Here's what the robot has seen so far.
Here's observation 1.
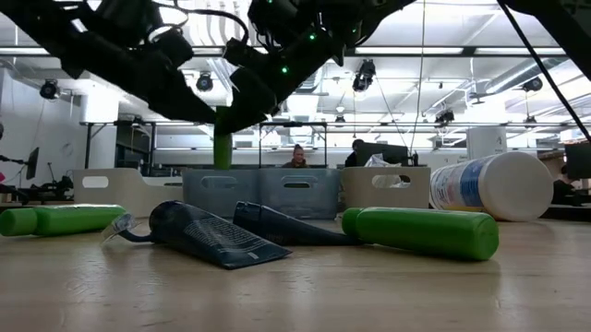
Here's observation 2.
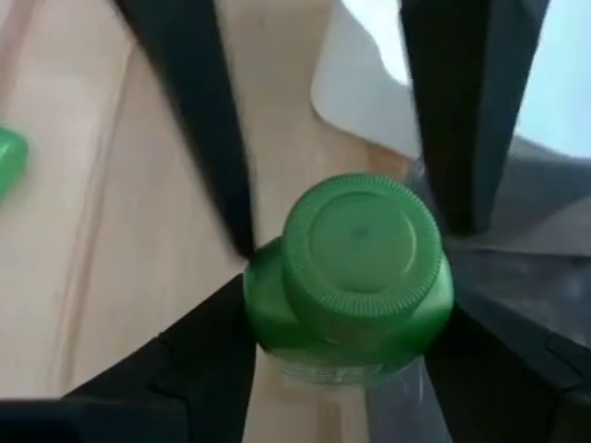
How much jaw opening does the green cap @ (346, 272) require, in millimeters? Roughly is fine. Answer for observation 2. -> 25 mm
